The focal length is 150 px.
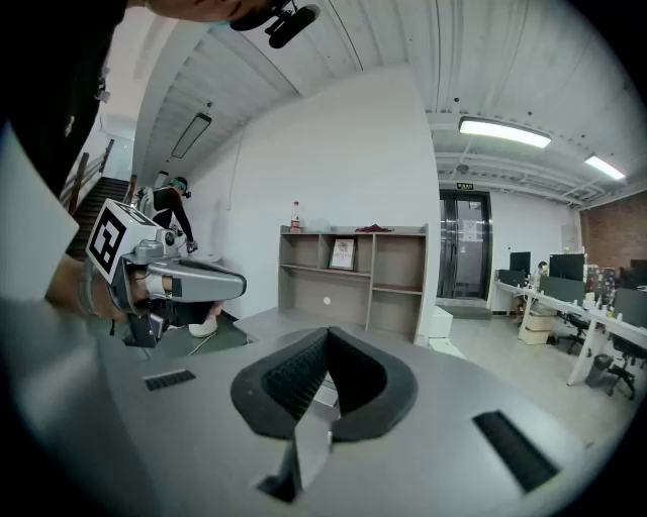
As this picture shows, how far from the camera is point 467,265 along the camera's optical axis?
2671mm

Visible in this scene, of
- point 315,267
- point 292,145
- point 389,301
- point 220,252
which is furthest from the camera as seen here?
point 220,252

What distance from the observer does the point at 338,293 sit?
3.192 feet

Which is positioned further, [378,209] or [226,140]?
[226,140]

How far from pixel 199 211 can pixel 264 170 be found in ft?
5.599

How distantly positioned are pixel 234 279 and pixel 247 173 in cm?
179.3

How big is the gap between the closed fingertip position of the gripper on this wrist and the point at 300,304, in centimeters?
106.8

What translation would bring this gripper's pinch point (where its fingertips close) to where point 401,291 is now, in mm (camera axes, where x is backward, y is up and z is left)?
(-584, -126, -375)

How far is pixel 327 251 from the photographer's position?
953 millimetres

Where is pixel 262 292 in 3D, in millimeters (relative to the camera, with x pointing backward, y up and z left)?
(-1299, -341, 584)

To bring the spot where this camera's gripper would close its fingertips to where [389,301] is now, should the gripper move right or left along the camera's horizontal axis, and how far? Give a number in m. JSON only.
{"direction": "right", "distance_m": 0.375}

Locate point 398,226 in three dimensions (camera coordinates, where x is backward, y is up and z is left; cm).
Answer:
(-81.5, 16.1, -41.2)

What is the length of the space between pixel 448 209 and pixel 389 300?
11.106 feet

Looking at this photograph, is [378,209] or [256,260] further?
[256,260]

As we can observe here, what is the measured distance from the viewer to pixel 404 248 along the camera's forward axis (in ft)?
2.624

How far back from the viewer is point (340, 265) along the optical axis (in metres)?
0.922

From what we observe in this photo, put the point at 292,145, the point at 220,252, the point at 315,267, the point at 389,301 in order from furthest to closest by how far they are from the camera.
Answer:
1. the point at 220,252
2. the point at 292,145
3. the point at 315,267
4. the point at 389,301

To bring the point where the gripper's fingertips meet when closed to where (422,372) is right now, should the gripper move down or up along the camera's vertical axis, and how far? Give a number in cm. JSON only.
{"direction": "down", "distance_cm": 40.7}

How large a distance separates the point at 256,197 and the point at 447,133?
2611 millimetres

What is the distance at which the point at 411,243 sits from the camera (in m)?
0.782

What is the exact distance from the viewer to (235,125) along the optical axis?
62.80 inches

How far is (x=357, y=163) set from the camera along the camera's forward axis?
0.921 m

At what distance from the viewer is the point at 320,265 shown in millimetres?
912

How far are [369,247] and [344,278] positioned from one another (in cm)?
24.8

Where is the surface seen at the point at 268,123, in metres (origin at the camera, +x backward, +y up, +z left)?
(-1.362, 1.509, 0.669)

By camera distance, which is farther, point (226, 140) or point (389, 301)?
point (226, 140)

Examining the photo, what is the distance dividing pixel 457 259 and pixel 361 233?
3384 mm
